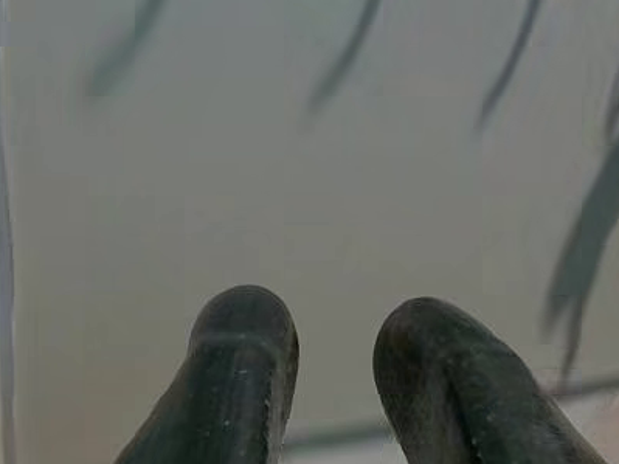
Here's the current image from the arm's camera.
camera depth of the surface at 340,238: 22.8 cm
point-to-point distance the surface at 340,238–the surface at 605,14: 14.3 cm
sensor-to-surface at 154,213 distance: 19.7 cm
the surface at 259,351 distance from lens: 7.7 cm
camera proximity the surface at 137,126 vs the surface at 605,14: the surface at 137,126
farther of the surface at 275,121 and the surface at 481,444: the surface at 275,121
